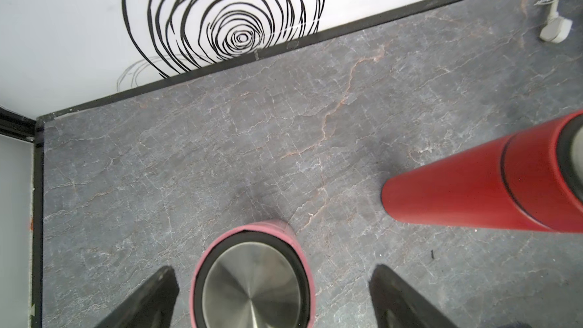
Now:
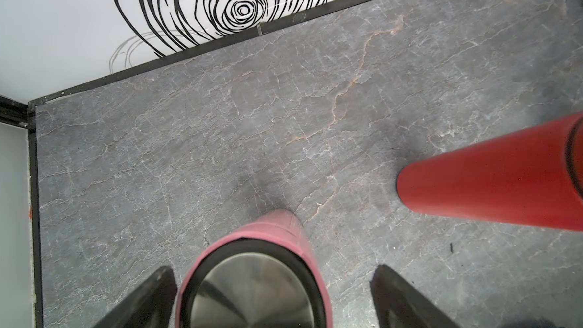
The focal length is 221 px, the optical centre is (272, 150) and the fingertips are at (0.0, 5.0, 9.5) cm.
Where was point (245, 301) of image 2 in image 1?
[247, 280]
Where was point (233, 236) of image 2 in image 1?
[236, 229]
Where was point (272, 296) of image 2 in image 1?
[268, 276]
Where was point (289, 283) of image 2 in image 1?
[282, 265]
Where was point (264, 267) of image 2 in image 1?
[262, 253]
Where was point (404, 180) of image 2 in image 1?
[387, 192]
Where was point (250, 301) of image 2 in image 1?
[251, 280]
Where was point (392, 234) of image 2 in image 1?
[378, 242]
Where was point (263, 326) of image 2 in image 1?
[261, 301]
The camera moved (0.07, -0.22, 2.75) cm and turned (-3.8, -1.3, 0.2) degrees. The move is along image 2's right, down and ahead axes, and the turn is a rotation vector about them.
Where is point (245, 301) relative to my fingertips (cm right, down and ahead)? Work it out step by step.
In image 1: (247, 280)
Lens distortion: small
With the camera's turn undone = (247, 280) rotated by (3.8, 1.3, -0.2) degrees = (253, 261)
Parallax in y = 261 - 301 = -40 px
Pixels from centre = 261 - 150 = 111 px
Depth = (focal length × move down - pixels from centre × move ahead) / parallax = (221 × (-0.22) - 111 × 2.75) / (-40) = (-48.62 - 305.25) / (-40) = -353.87 / (-40) = 8.8 cm
Right of the camera ≈ -1.1 cm
Down from the camera ≈ 5.7 cm
From the fingertips = (right, down, depth) - fingertips = (-1.1, 5.7, 8.8) - (0.0, 5.0, 9.5) = (-1.1, 0.7, -0.7) cm
Is that point where the fingertips would close? yes
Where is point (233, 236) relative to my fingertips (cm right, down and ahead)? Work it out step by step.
In image 1: (236, 229)
Lens distortion: small
With the camera's turn undone = (236, 229) rotated by (3.8, 1.3, -0.2) degrees = (242, 213)
Parallax in y = 213 - 236 = -23 px
Pixels from centre = 213 - 150 = 63 px
Depth = (focal length × move down - pixels from centre × move ahead) / parallax = (221 × (-0.22) - 63 × 2.75) / (-23) = (-48.62 - 173.25) / (-23) = -221.87 / (-23) = 9.6 cm
Right of the camera ≈ -1.7 cm
Down from the camera ≈ 3.5 cm
From the fingertips = (right, down, depth) - fingertips = (-1.7, 3.5, 9.6) - (0.0, 5.0, 9.5) = (-1.7, -1.5, 0.1) cm
Is that point where the fingertips would close? maybe
